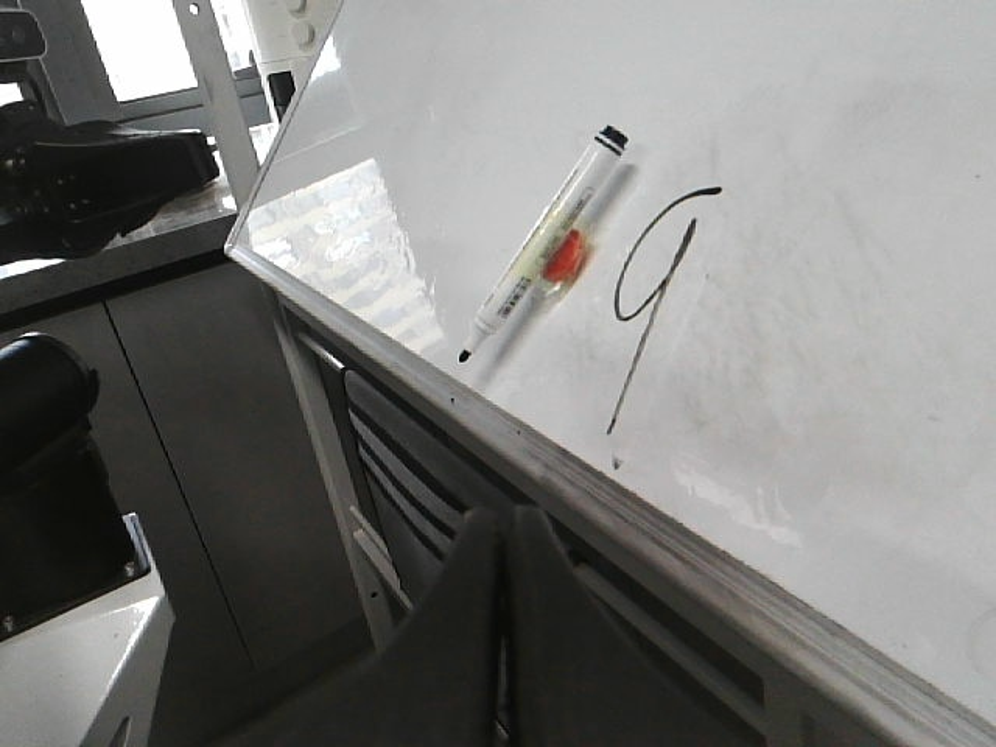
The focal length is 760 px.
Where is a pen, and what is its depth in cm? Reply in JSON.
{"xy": [593, 170], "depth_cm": 37.8}
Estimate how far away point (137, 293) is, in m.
1.028
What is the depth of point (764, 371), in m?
0.283
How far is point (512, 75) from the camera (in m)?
0.496
